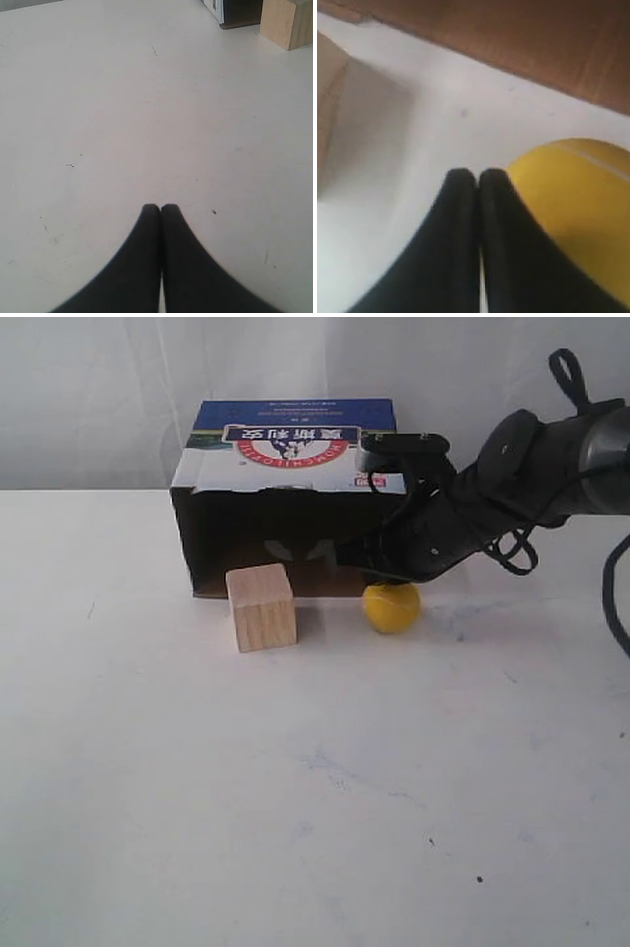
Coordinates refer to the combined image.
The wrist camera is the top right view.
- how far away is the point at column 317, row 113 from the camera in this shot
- I'd estimate 20.0 cm.
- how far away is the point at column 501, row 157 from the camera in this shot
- I'd estimate 19.7 cm.
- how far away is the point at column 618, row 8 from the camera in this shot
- I'd estimate 19.3 cm.
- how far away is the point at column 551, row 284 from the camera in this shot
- I'd estimate 8.3 cm.
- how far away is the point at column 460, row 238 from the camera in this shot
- I'd estimate 9.8 cm.
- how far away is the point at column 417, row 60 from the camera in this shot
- I'd estimate 20.9 cm.
